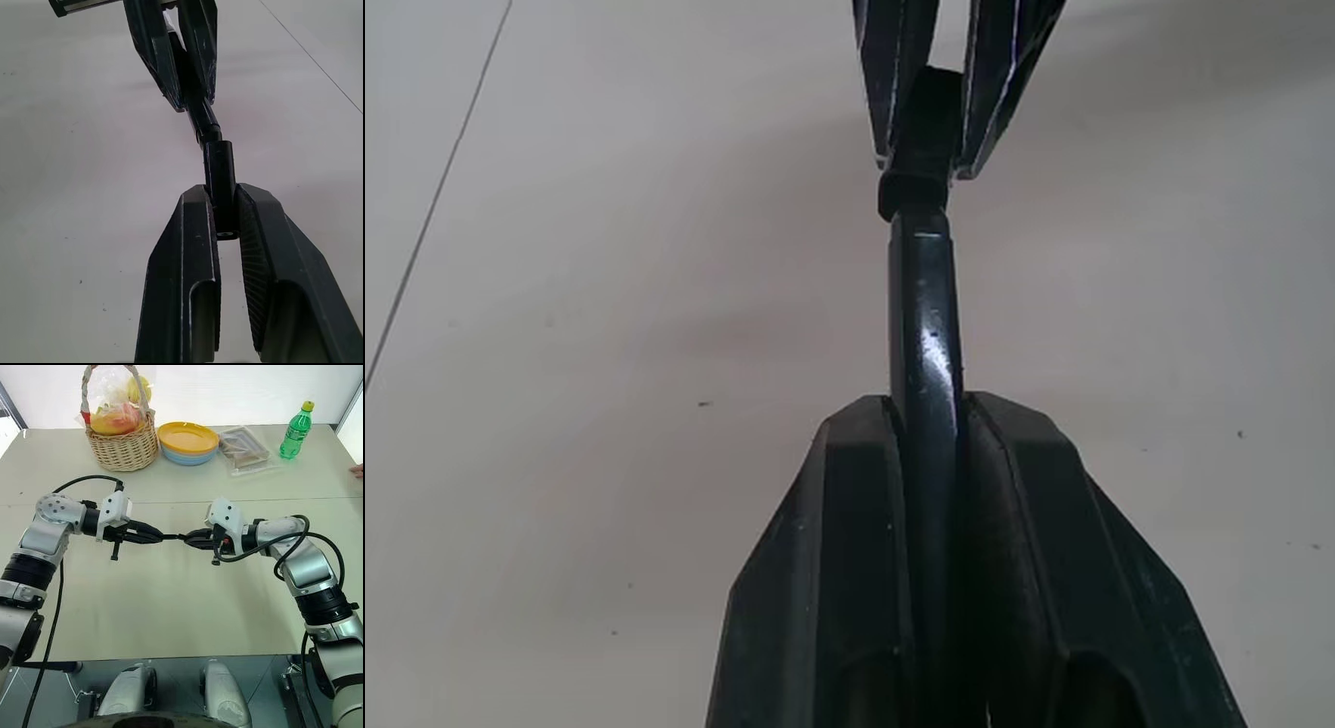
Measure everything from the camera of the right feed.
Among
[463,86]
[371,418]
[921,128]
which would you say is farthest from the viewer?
[463,86]

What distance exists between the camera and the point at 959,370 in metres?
0.096

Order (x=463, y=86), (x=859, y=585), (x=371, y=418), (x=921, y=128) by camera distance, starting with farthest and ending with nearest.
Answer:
1. (x=463, y=86)
2. (x=371, y=418)
3. (x=921, y=128)
4. (x=859, y=585)

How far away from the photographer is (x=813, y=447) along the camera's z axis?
8.2 centimetres

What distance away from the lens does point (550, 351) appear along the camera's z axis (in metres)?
0.238

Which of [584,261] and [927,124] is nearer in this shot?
[927,124]

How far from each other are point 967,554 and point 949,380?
0.023m

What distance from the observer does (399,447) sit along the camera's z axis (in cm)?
22.8

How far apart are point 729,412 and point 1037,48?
126 mm

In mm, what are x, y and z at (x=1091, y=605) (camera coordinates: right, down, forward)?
(19, 19, 61)

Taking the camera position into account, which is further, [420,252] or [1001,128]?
[420,252]

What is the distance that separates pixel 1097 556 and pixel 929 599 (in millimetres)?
19

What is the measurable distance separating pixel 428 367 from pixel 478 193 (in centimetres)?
8.2

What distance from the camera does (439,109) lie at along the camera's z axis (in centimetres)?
33.1

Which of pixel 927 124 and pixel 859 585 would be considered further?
pixel 927 124

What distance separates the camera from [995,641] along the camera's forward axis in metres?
0.070

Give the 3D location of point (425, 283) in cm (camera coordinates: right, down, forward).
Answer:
(-15.0, -2.8, 26.8)

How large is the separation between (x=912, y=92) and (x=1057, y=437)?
0.223 ft

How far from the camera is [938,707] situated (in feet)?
0.236

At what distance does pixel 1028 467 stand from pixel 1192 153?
0.191 metres

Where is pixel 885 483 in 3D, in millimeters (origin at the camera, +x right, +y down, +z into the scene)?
(3, 11, 73)

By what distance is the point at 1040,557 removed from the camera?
0.064 metres

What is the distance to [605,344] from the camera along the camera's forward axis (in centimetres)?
23.4
